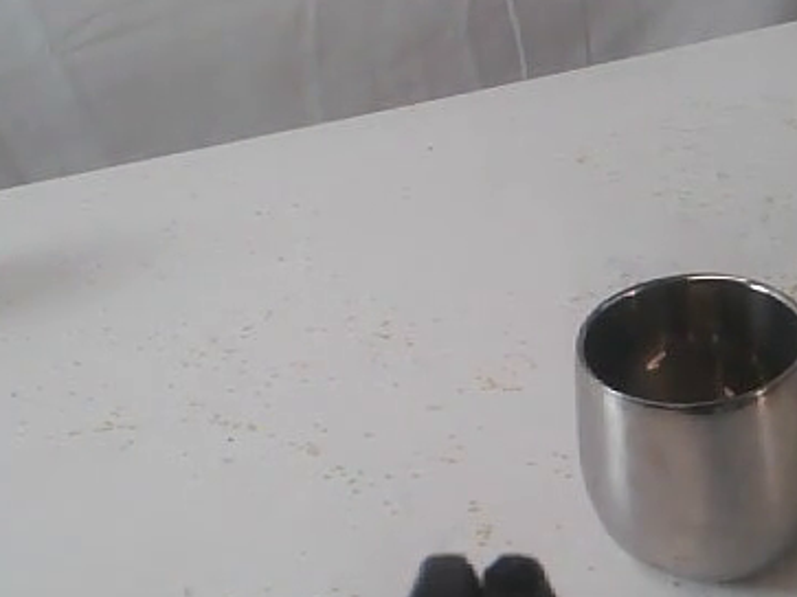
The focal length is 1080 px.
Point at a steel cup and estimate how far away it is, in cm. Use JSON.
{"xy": [703, 435], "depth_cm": 28.4}
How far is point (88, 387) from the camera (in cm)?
48.2
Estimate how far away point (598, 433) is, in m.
0.31
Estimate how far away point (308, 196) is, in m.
0.62
